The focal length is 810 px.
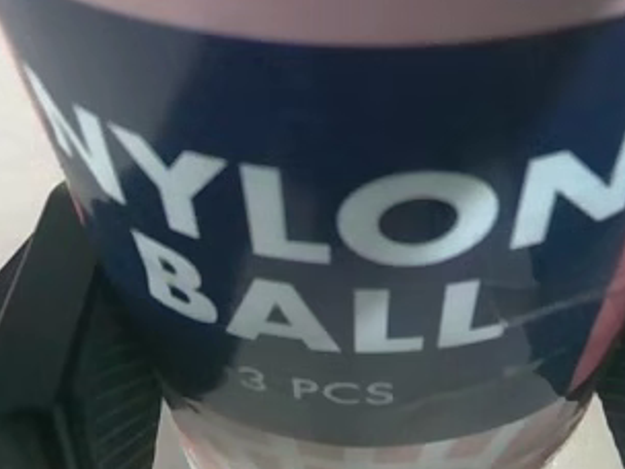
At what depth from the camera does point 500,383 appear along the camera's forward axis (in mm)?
64

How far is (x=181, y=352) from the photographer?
0.066m

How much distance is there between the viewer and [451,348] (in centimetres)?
5.9

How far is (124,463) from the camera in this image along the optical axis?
2.79 inches

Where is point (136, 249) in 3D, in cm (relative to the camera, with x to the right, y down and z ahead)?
(-1.3, 0.1, 5.8)

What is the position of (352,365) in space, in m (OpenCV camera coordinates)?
(0.003, 0.009, 0.060)

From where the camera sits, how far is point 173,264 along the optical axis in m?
0.057

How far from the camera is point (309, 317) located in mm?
57

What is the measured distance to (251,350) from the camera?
61 mm

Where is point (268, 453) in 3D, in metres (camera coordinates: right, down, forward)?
(-0.004, 0.019, 0.073)

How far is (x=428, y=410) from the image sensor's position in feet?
0.212

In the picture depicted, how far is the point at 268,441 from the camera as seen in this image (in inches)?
2.79
